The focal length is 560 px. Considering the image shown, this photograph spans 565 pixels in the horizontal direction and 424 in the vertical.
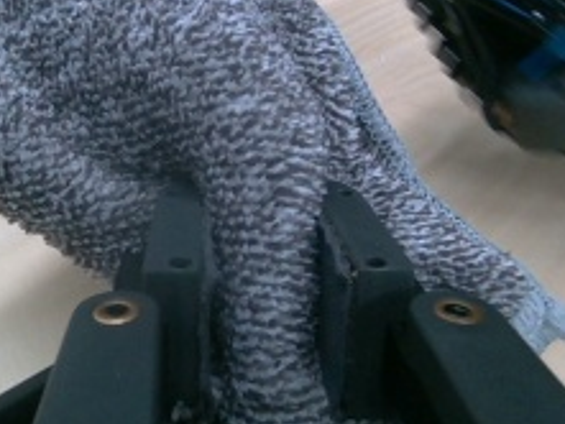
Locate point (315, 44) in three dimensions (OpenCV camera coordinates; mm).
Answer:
(6, -32, 106)

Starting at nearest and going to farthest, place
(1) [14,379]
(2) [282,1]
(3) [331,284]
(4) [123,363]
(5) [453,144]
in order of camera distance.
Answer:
(4) [123,363]
(3) [331,284]
(2) [282,1]
(1) [14,379]
(5) [453,144]

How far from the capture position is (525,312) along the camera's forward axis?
10.7 cm

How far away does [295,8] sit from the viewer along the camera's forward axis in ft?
0.347

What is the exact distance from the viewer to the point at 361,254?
3.08 inches

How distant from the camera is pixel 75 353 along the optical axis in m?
0.060

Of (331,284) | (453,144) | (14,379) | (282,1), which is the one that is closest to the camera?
(331,284)

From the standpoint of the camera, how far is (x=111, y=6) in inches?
3.49

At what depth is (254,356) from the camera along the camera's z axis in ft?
0.279

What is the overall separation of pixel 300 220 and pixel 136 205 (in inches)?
1.19

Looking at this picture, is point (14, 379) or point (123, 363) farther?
point (14, 379)

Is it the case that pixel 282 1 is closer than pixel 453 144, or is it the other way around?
pixel 282 1

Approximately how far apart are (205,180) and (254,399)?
0.115ft

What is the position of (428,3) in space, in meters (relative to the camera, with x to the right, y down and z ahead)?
(0.048, -0.069, 0.190)

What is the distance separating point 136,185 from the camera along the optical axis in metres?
0.098

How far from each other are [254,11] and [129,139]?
0.031m

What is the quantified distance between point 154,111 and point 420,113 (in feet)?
0.633

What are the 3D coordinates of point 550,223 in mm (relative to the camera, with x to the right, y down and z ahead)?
(108, 4, 244)

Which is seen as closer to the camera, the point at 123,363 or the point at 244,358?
the point at 123,363

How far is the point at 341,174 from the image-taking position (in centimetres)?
10.6

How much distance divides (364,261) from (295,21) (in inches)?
2.06

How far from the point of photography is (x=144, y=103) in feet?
0.298

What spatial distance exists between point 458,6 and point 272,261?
0.423ft
